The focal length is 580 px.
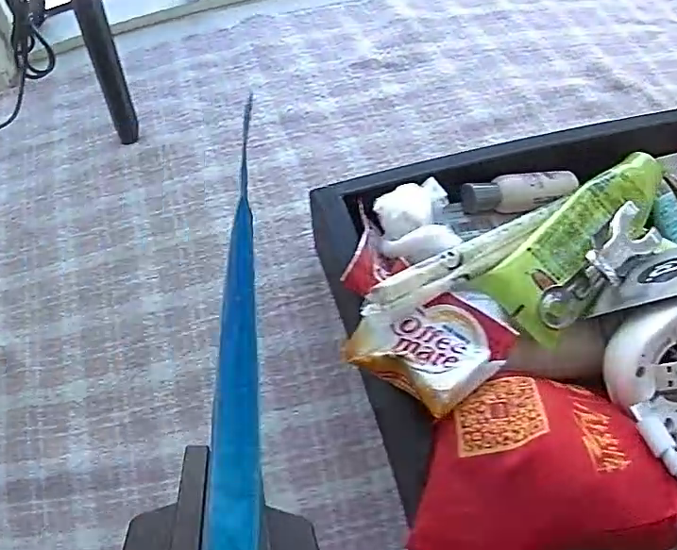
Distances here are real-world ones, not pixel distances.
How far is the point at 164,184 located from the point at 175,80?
10.2cm

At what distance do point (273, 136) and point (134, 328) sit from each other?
0.151m

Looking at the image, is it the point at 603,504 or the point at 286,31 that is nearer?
the point at 603,504

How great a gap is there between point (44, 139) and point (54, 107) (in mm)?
35

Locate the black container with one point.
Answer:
(352,212)

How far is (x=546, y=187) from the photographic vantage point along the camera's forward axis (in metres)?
0.291

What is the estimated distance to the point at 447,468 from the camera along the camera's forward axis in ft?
0.636

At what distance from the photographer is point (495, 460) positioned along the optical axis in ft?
0.619

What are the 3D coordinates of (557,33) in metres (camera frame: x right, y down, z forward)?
(0.187, -0.196, 0.425)

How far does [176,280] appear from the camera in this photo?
30.4 cm

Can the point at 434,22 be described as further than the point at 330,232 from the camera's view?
Yes

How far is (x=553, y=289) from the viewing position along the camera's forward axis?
0.800 ft

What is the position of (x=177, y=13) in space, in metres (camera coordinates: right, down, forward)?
(-0.125, -0.222, 0.440)

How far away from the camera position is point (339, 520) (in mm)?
241

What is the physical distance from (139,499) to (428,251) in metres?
0.173

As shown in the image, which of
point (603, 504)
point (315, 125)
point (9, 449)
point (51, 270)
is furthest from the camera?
point (315, 125)

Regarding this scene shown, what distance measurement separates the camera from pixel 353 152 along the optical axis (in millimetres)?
352

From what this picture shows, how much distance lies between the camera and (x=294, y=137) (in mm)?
359
